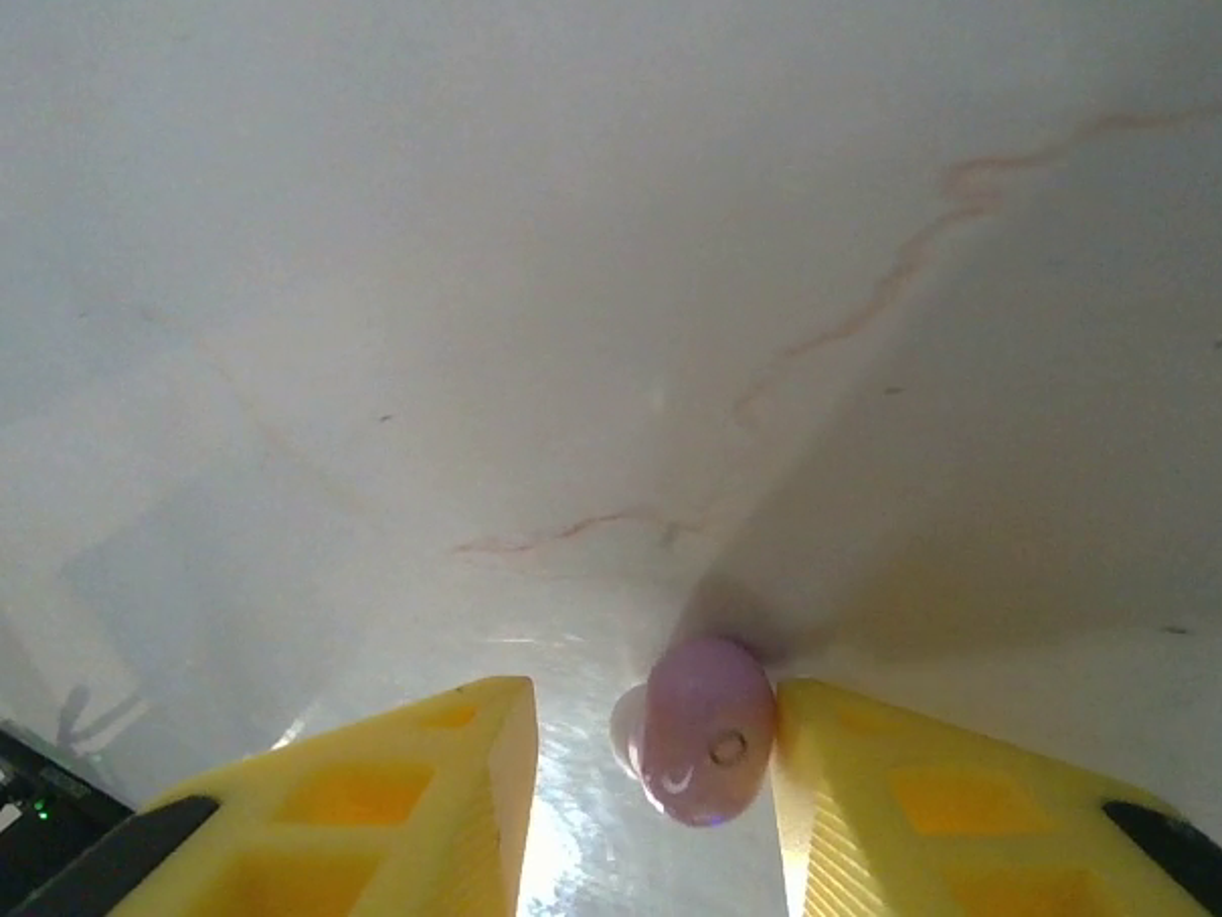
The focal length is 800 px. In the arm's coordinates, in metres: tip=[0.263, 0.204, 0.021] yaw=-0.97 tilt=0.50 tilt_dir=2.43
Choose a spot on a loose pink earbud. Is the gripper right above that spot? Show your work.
Loose pink earbud: at (703, 729)
Where the gripper would land: (654, 715)
Error right in the image ≈ 0.007 m
Error up in the image ≈ 0.005 m
Image right, in the arm's axes = (cos(yaw), sin(yaw)) = (cos(-0.97), sin(-0.97)) = (0.565, -0.825)
Image up, in the arm's axes = (-sin(yaw), cos(yaw)) = (0.825, 0.565)
Move = error right · image right + error up · image up = 0.007 · (0.565, -0.825) + 0.005 · (0.825, 0.565) = (0.008, -0.003) m
Goal = tip + move = (0.263, 0.204) + (0.008, -0.003) = (0.271, 0.201) m
Distance to move = √(0.008² + (-0.003)²) = 0.009 m
Lined up (within 0.02 m)? 0.009 < 0.02, so yes
